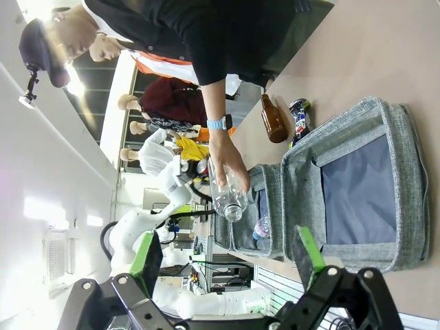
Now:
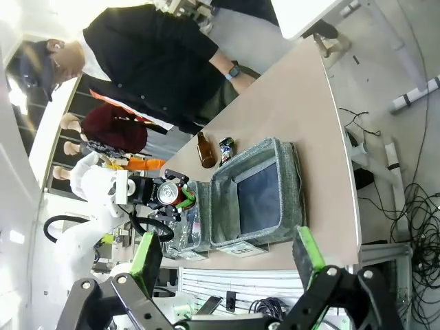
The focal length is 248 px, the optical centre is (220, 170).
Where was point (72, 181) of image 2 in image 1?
[141, 161]
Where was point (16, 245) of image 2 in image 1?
[94, 228]
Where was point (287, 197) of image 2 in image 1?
[406, 211]
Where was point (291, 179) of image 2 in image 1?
[413, 175]
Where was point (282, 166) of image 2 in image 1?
[399, 153]
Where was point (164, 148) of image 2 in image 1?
[233, 114]
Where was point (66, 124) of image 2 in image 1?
[124, 104]
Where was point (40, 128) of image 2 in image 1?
[107, 111]
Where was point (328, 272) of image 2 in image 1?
on the gripper
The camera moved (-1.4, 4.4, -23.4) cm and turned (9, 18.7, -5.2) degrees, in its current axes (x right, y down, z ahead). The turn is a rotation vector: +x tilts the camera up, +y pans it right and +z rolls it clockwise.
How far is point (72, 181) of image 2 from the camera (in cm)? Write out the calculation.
Same point in image 1: (141, 161)
Lens distortion: too large to triangulate
Estimated depth ≈ 249.1 cm
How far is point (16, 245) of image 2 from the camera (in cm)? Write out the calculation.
Same point in image 1: (94, 228)
Lens distortion: too large to triangulate
Estimated depth ≈ 324.0 cm
